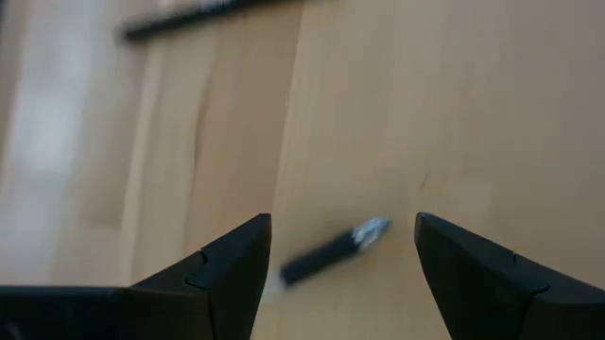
What distance separates the point at (499, 88) from the camera?
12.9 cm.

How far away from the viewer does the point at (505, 180) sit?
12.5 cm.

How far off is the point at (526, 43) from the point at (579, 247)?
8.5 cm.

Give an estimate of the distance between the point at (427, 272) and the point at (458, 99).
7.9 cm.

what is distance of the point at (27, 229) to the camera
20.9 cm.

